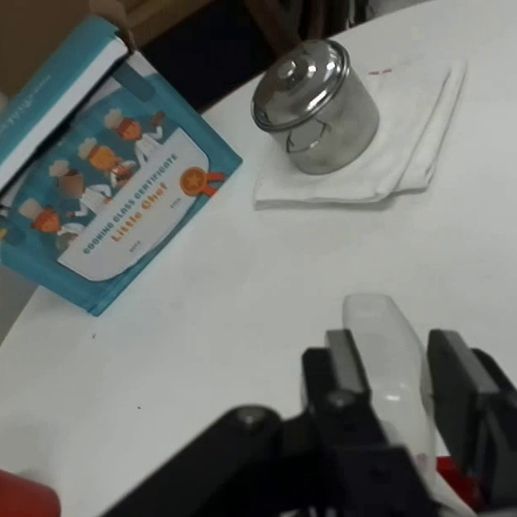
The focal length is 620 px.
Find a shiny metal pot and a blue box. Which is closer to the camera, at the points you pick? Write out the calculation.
Shiny metal pot: pixel (312, 103), depth ≈ 50.4 cm
Blue box: pixel (99, 162), depth ≈ 57.8 cm
Depths: 50.4 < 57.8
Closer to the camera: shiny metal pot
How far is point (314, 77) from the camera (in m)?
0.516
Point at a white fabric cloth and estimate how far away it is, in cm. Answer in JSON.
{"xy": [413, 89], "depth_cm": 55.5}
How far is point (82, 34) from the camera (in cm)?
59.7
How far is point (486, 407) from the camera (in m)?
0.129
